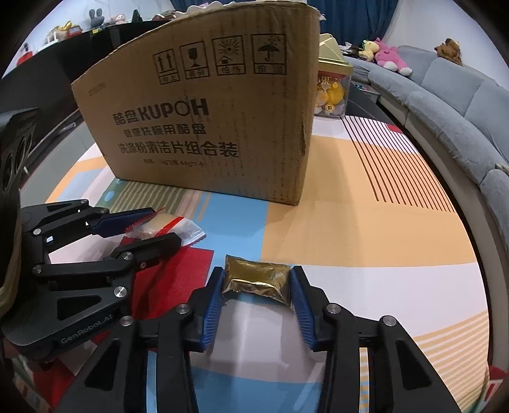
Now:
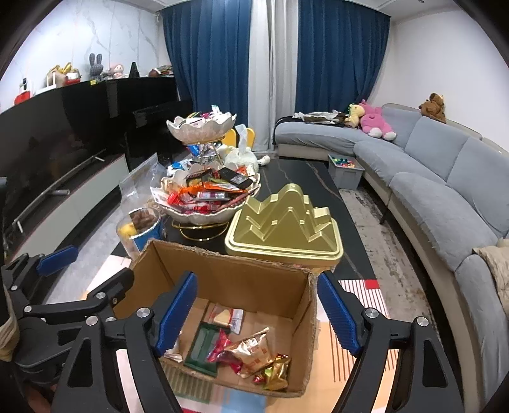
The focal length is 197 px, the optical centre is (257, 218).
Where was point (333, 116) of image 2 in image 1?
[346, 48]
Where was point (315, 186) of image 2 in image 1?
hidden
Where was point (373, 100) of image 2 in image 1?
[388, 40]
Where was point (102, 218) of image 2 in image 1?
hidden
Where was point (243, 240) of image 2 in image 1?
hidden
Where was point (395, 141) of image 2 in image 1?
[411, 76]
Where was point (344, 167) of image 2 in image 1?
[359, 89]
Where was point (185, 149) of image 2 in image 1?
hidden
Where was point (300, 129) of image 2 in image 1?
hidden
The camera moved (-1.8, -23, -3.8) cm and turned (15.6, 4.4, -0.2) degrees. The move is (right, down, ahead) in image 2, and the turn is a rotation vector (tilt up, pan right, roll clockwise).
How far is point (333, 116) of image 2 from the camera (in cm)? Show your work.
In image 1: (346, 48)
Lens distortion: too large to triangulate
Depth by eye ≈ 180.3 cm
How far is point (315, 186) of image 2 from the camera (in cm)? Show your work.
In image 1: hidden, so can't triangulate
Depth by eye ≈ 73.0 cm
